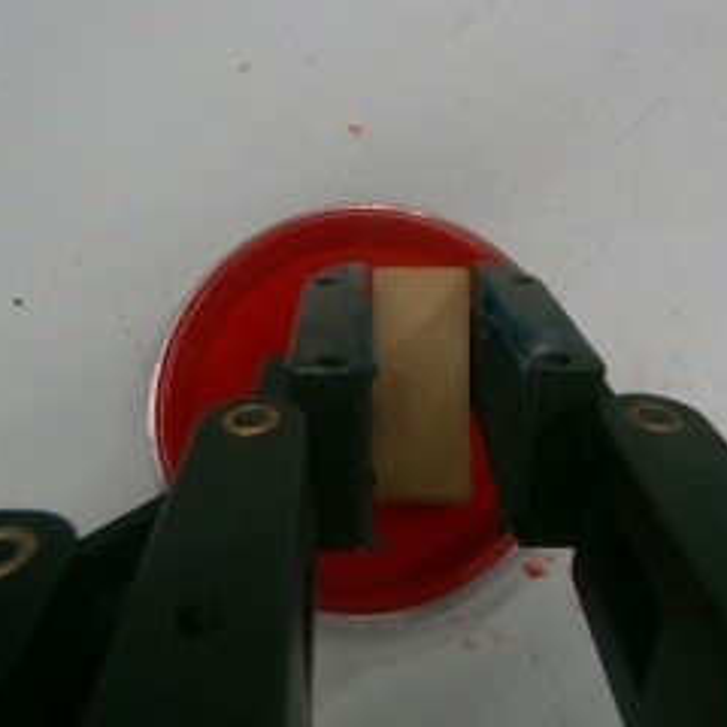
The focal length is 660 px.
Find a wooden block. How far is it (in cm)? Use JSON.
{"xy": [419, 295], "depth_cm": 10.3}
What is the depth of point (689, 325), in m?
0.138
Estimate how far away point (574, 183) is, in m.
0.147
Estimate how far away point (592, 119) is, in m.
0.151
